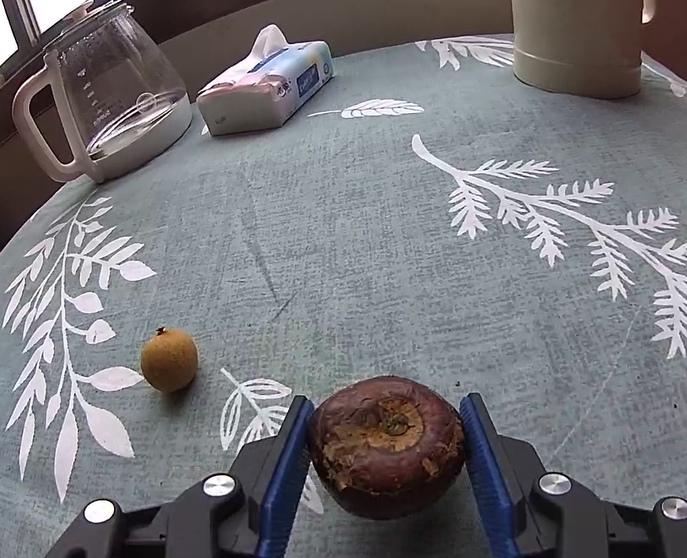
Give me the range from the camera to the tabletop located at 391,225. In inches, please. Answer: 8.4 inches
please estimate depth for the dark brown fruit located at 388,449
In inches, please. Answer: 3.8 inches
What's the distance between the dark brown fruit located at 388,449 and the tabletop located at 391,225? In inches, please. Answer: 5.4 inches
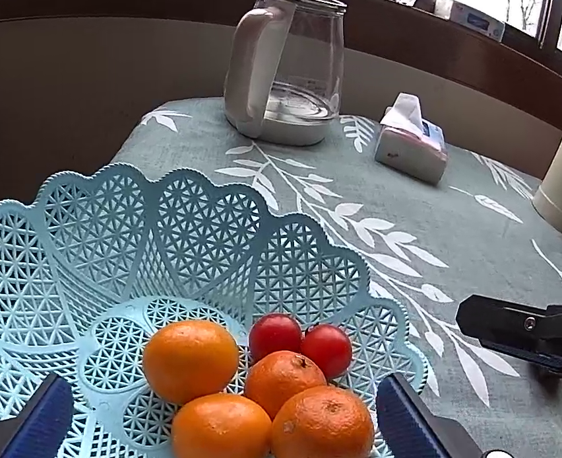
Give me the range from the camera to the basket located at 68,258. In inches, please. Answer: 7.8 inches
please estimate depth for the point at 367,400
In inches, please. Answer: 7.1 inches
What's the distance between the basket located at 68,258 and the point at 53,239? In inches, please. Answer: 0.5 inches
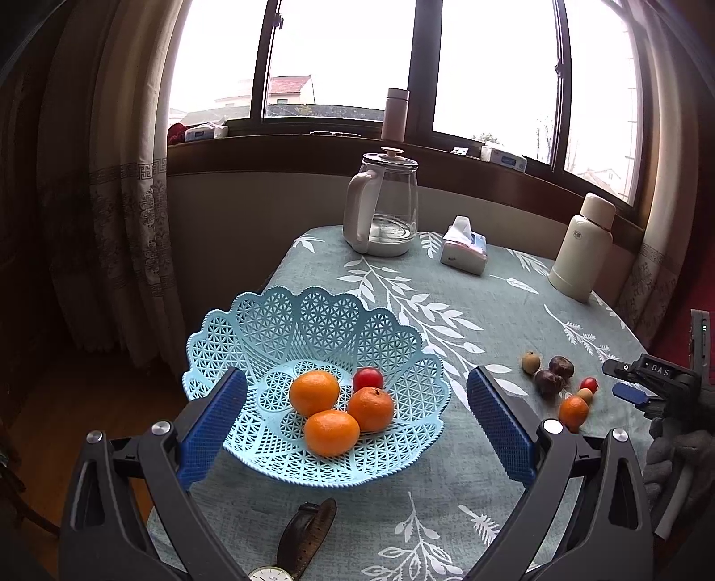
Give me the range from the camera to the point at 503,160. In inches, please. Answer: 25.8 inches
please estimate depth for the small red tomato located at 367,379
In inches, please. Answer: 9.7 inches
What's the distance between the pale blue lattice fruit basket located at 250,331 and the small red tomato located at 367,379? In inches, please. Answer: 4.9 inches
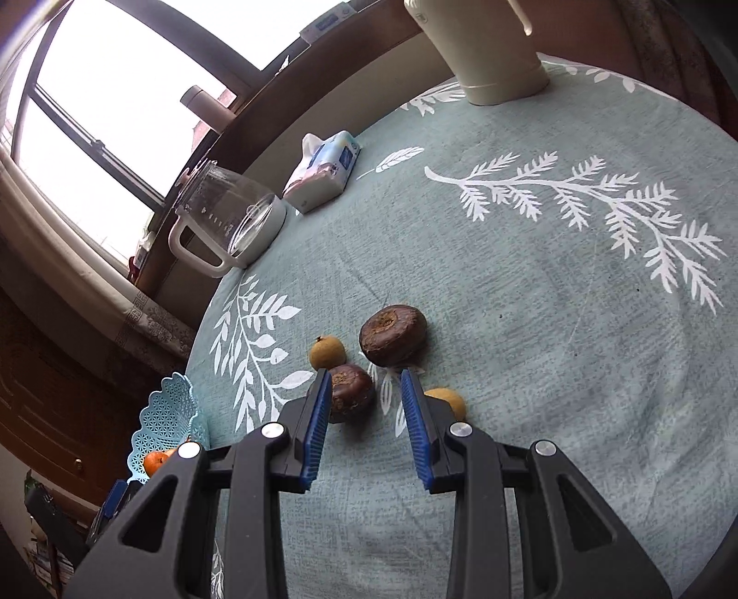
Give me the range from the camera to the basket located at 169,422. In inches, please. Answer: 12.7 inches
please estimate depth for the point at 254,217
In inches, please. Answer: 18.2 inches
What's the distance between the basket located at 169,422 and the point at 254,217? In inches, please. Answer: 14.7 inches
